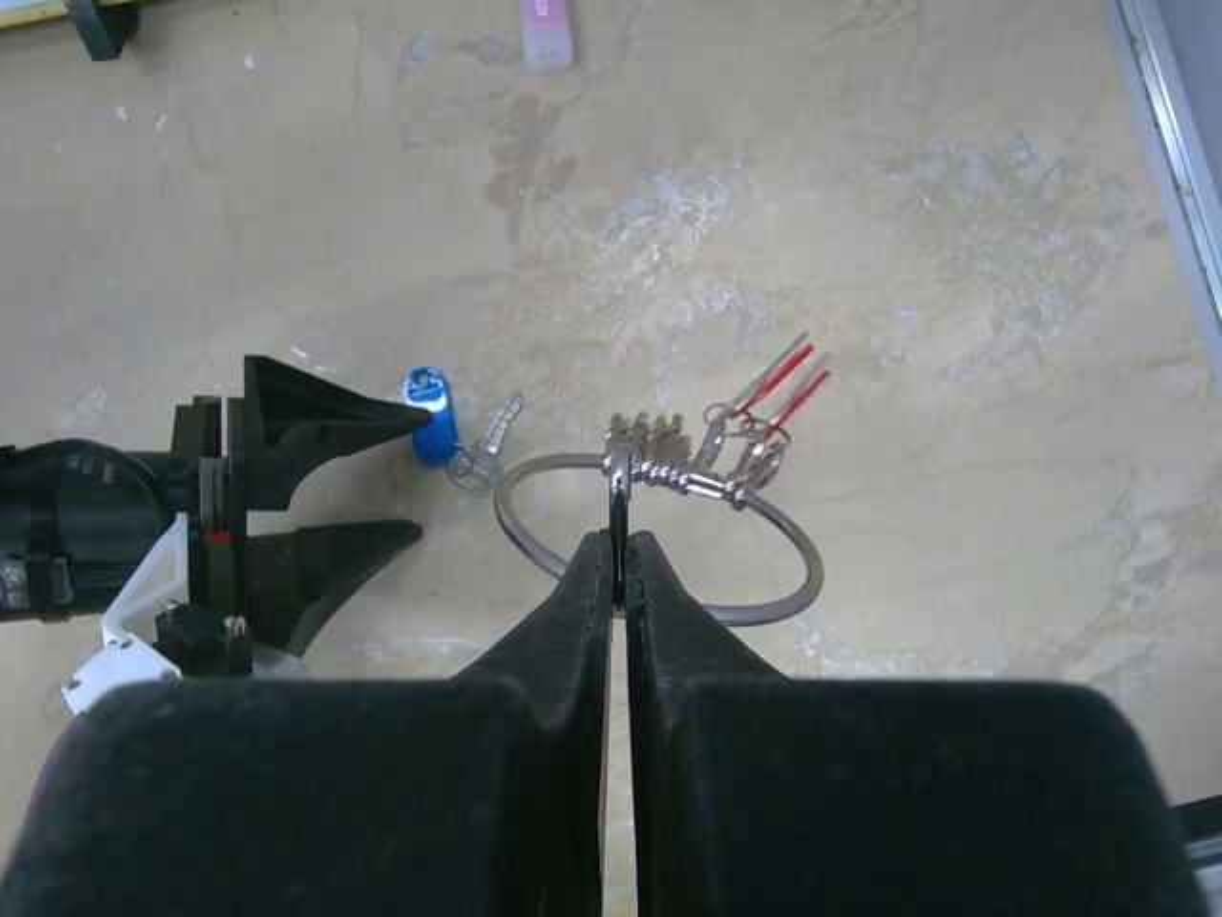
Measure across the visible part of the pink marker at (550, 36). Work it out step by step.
Real span ≈ 2.4 cm
Opposite edges: (522, 36), (571, 36)
Apparent span = 571 - 522 = 49 px
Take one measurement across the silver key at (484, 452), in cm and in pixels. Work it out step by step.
Real span ≈ 5.4 cm
Opposite edges: (464, 488), (519, 392)
Apparent span = √((519 - 464)² + (488 - 392)²) = 111 px
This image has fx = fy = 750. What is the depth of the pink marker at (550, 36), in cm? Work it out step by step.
Distance from the camera = focal length · real span / apparent span = 750 · 2.4 / 49 = 36.7 cm
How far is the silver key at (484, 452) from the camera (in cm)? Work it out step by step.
Distance from the camera = focal length · real span / apparent span = 750 · 5.4 / 111 = 36.5 cm
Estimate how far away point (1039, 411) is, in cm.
35.5
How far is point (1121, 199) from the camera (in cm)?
35.4
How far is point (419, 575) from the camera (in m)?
0.370
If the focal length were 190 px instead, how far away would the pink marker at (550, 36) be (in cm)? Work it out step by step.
Distance from the camera = focal length · real span / apparent span = 190 · 2.4 / 49 = 9.3 cm
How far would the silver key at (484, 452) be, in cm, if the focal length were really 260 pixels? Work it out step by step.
Distance from the camera = focal length · real span / apparent span = 260 · 5.4 / 111 = 12.6 cm
